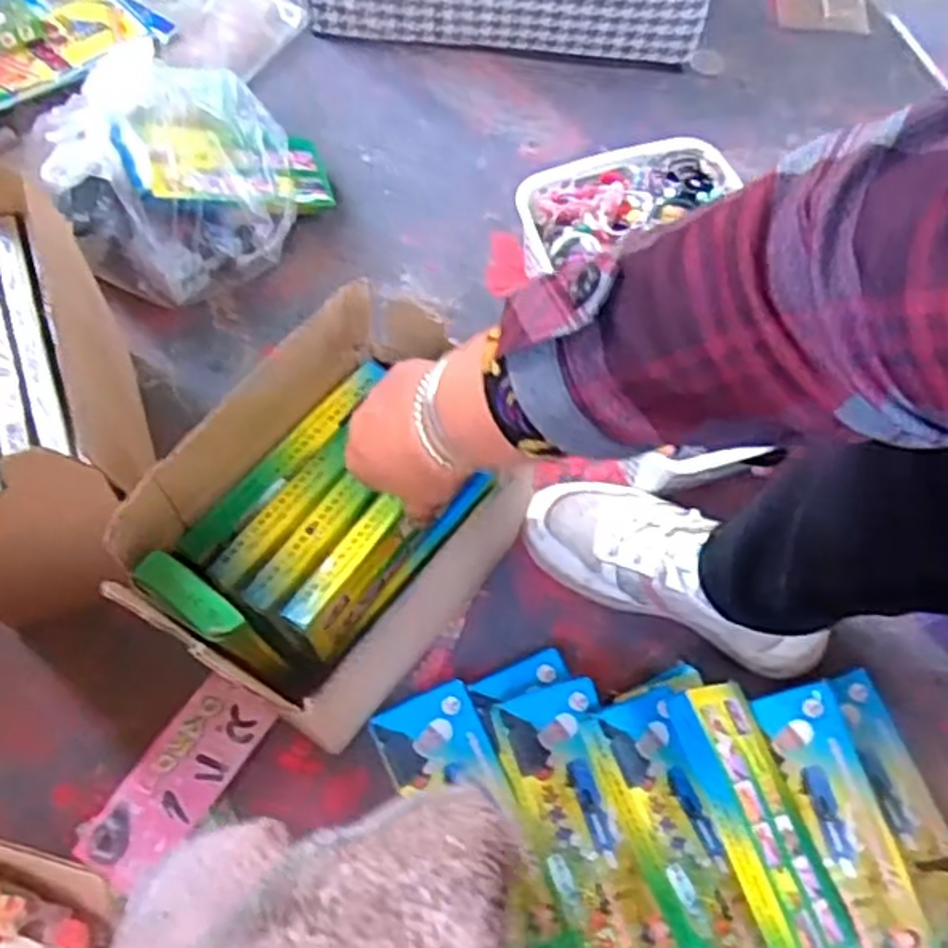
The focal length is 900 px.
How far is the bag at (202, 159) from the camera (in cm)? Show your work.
Edge pixels: (85, 79), (272, 266)
Real size ≈ 22.8 cm
Apparent size = √((272 − 85)² + (266 − 79)²) = 264 px
Distance from the camera = focal length × real size / apparent size = 900 × 22.8 / 264 = 77.7 cm
